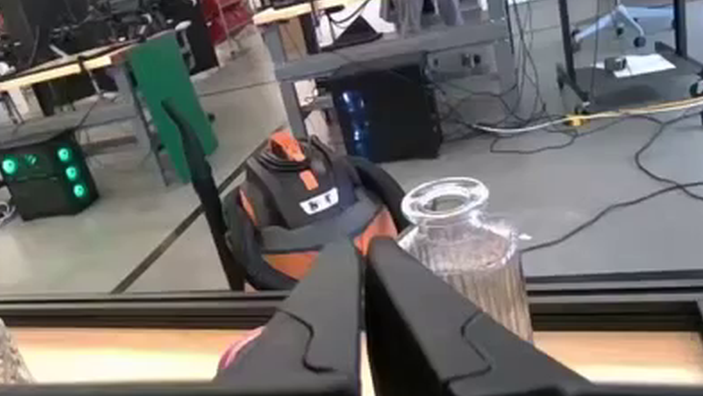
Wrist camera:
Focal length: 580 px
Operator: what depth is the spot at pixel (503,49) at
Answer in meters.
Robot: Depth: 2.984 meters.
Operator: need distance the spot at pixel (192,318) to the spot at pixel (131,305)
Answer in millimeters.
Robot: Estimated: 61 millimeters.
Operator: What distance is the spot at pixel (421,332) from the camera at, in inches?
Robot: The camera is 2.7 inches from the spot at pixel (421,332).
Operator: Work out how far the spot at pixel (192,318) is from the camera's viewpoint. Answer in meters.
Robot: It's 0.440 meters away.
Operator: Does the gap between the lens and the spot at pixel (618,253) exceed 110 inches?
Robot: no
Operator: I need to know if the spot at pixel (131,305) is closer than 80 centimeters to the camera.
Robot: yes
